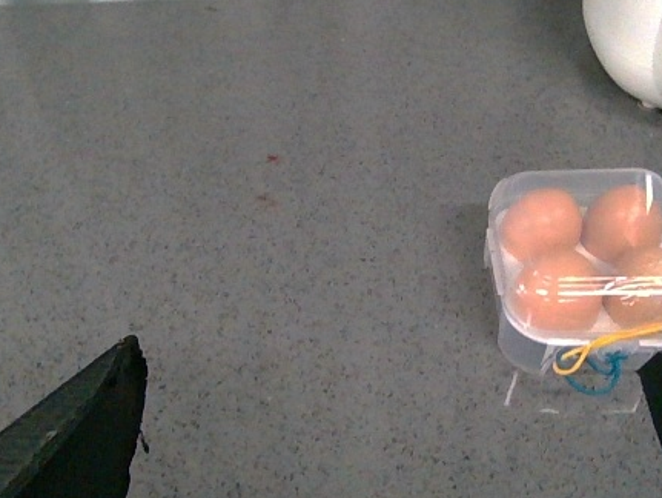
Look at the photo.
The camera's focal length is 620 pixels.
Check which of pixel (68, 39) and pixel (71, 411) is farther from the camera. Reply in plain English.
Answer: Between pixel (71, 411) and pixel (68, 39), the one that lies farther from the camera is pixel (68, 39).
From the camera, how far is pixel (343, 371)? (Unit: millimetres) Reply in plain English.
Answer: The distance between the lens and pixel (343, 371) is 324 mm.
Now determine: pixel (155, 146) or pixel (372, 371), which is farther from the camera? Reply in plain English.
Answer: Comparing how far pixel (155, 146) and pixel (372, 371) are from the camera, the farther is pixel (155, 146).
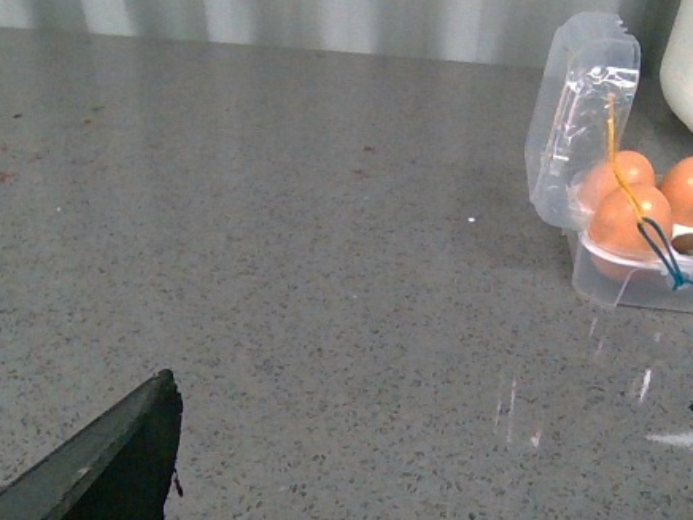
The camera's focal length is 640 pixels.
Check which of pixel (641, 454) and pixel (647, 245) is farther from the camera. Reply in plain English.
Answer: Between pixel (647, 245) and pixel (641, 454), the one that lies farther from the camera is pixel (647, 245).
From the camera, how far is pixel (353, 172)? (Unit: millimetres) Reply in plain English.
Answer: The distance between the lens and pixel (353, 172) is 477 mm.
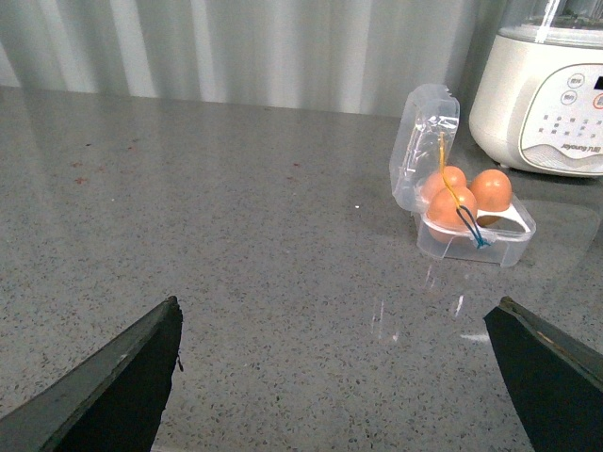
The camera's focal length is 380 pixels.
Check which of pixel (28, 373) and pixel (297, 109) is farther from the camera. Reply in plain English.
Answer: Between pixel (297, 109) and pixel (28, 373), the one that lies farther from the camera is pixel (297, 109).
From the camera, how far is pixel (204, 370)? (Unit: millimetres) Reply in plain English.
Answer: The distance between the lens and pixel (204, 370) is 234 mm.
